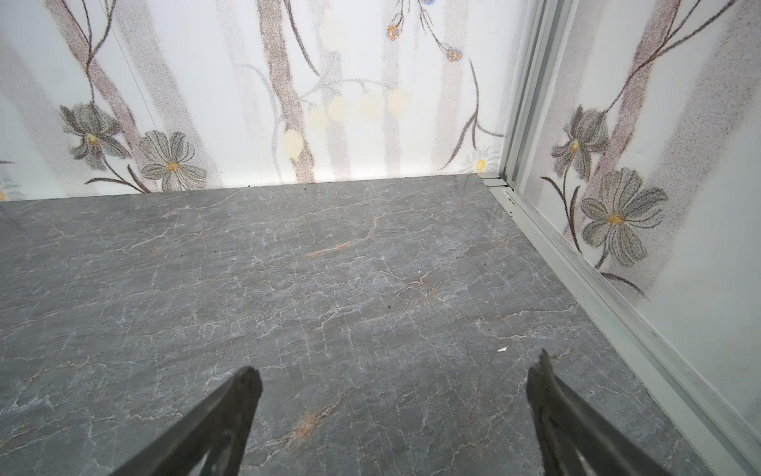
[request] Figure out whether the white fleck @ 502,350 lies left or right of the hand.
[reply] right
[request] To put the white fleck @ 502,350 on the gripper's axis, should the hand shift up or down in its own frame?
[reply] down
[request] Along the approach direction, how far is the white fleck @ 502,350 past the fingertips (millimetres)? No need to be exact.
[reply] around 92 mm
